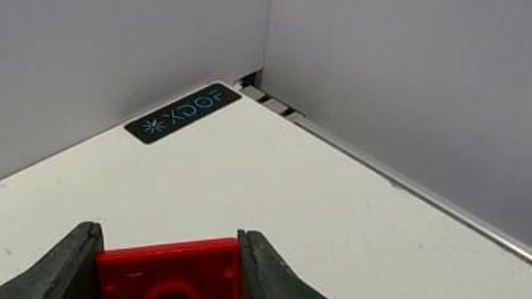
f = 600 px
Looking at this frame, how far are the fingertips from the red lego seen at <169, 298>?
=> 17 mm
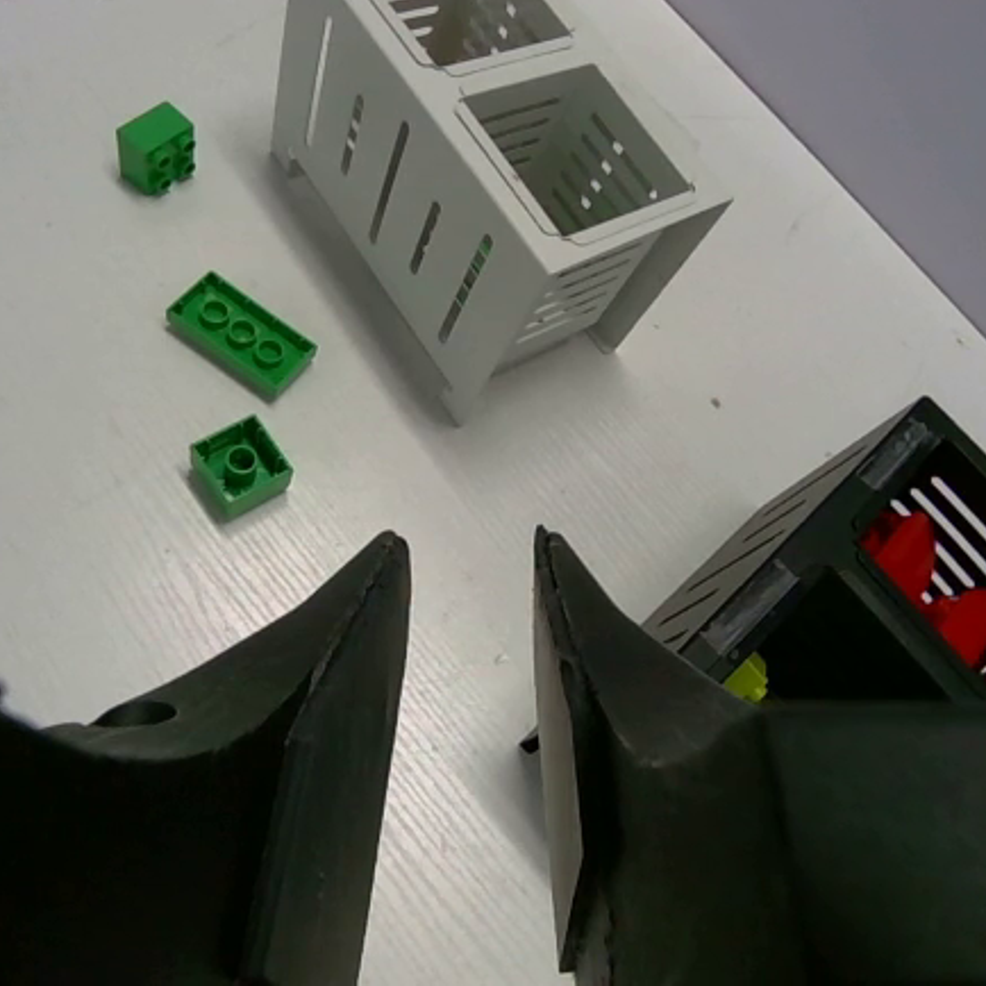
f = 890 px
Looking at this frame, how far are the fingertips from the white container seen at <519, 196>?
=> 226 mm
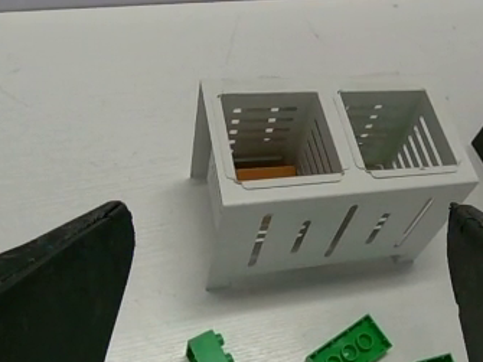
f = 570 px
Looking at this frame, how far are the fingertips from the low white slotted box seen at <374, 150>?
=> 364 mm
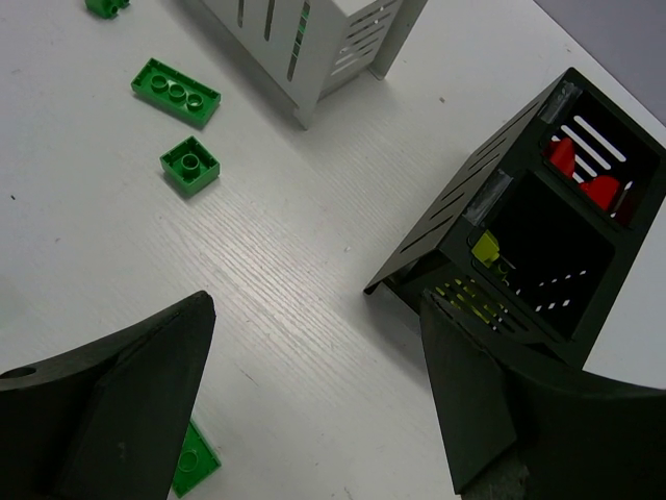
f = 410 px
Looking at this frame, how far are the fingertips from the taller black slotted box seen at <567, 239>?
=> 206 mm
